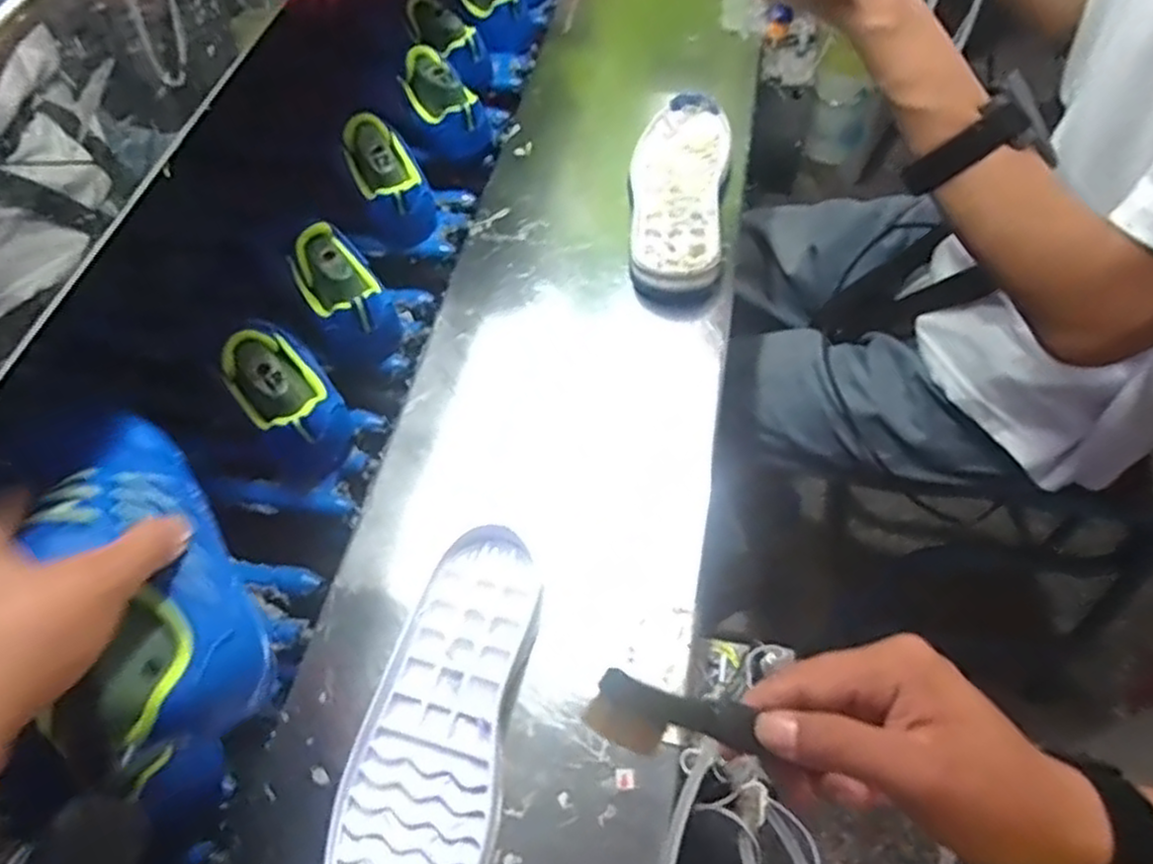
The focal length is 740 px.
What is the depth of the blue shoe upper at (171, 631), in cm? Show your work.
Edges: (86, 440), (224, 736)
Actual size ~ 15.2 cm
Apparent size = sqrt((224 - 86)**2 + (736 - 440)**2) = 327 px
Distance from the camera = focal length * actual size / apparent size = 740 * 15.2 / 327 = 34.4 cm
